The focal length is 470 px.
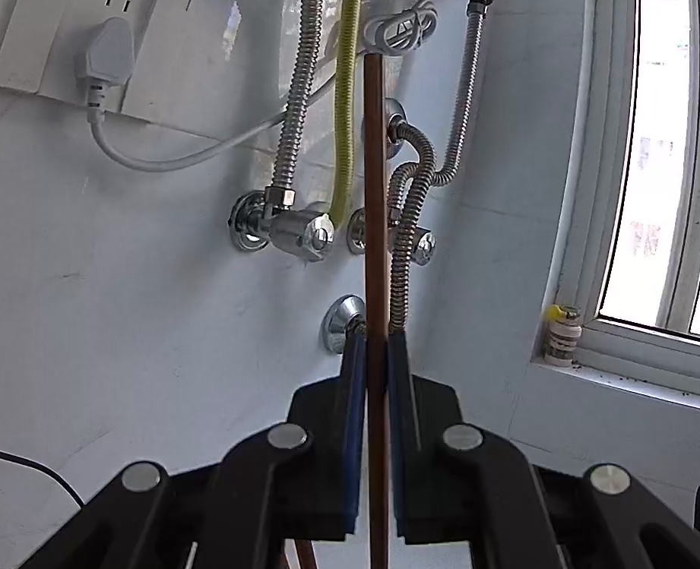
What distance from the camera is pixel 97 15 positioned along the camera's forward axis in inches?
8.16

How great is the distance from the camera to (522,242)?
0.588 metres

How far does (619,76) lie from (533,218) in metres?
0.263

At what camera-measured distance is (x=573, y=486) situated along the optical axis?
0.068 metres

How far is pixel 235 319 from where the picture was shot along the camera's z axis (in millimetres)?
374

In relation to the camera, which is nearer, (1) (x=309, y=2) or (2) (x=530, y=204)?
(1) (x=309, y=2)

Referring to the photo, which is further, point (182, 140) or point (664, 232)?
point (664, 232)

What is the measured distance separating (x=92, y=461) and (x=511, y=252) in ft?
1.766

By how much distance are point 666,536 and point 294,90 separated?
1.109 ft

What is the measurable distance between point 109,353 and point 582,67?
0.637 m

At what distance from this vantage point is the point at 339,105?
33.8cm

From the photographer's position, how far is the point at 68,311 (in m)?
0.258

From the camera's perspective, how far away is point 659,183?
556mm

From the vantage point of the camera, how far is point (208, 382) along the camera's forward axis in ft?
1.205

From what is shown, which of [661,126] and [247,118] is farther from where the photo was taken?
[661,126]

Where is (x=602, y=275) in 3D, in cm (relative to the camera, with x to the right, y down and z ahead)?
(35.4, -0.6, 59.2)

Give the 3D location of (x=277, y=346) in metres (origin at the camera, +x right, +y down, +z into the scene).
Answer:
(-0.066, 0.057, 0.421)

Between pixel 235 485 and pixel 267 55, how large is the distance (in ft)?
1.059

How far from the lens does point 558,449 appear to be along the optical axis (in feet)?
1.836

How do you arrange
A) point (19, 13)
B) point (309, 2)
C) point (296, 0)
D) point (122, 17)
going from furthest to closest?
point (296, 0), point (309, 2), point (122, 17), point (19, 13)

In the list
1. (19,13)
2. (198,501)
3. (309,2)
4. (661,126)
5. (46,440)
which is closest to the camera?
(198,501)

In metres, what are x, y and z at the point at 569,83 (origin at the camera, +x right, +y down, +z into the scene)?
(0.293, -0.265, 0.533)

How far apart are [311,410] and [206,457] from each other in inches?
13.35
